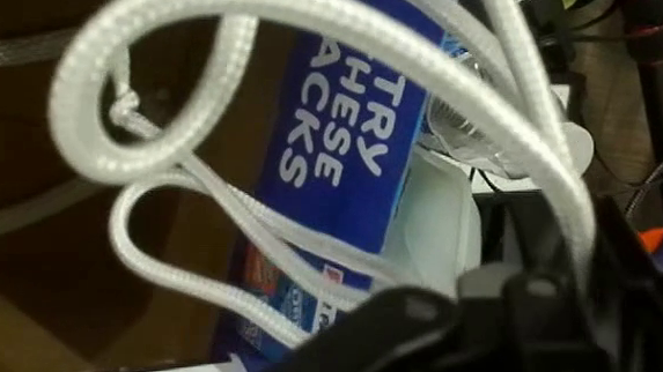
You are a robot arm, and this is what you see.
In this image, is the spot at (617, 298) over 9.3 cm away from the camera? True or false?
true
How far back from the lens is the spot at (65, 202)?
roughly 46.6 cm
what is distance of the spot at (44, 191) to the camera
roughly 46.0 cm
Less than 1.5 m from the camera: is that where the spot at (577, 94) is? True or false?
true
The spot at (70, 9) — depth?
roughly 43.7 cm
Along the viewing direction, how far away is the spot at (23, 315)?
roughly 47.4 cm
